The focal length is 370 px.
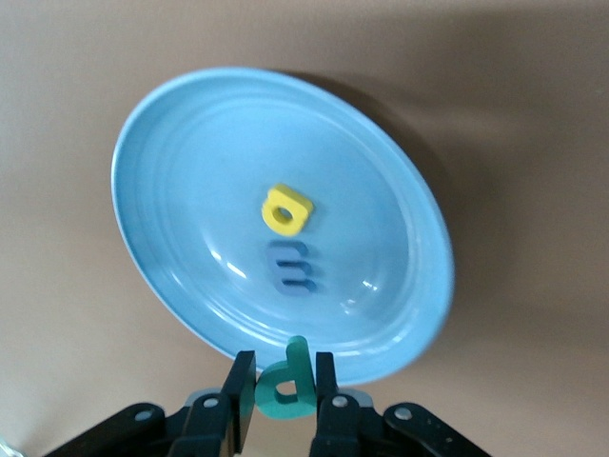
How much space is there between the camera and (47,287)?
13.84 inches

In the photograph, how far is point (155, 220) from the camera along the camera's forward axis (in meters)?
0.233

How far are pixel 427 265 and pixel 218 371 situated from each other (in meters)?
0.224

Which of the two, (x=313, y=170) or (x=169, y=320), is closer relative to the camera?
(x=313, y=170)

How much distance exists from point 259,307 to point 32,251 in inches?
9.06

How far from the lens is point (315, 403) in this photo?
0.451 feet

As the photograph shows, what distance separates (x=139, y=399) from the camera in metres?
0.410

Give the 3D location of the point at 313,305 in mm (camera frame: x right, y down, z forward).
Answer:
(4, 45, 232)

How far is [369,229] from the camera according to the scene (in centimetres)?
19.0

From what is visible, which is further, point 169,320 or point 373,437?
point 169,320

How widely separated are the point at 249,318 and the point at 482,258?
0.154 m

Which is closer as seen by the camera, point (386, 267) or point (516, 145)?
point (516, 145)

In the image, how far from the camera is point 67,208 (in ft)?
0.916

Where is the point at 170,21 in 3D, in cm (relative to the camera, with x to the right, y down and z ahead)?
(-6.6, -10.2, 17.6)

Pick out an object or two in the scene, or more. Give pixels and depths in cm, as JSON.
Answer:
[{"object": "blue plate", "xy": [182, 171], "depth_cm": 21.4}]

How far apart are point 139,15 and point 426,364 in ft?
0.828

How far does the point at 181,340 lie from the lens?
315 millimetres

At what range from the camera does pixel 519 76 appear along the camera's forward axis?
140mm
